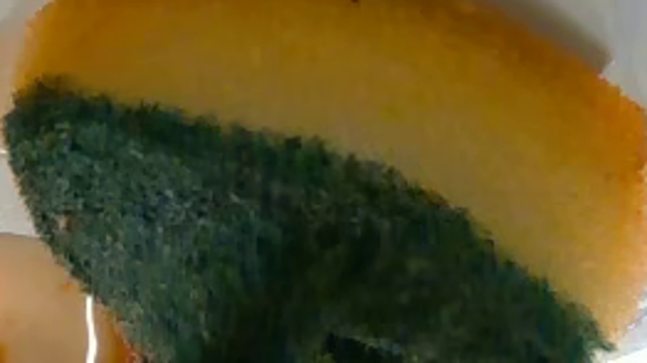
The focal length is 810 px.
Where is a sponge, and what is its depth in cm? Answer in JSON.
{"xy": [329, 169], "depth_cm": 6.4}
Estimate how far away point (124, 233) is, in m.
0.069
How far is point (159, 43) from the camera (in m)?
0.070
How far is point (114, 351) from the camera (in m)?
0.103
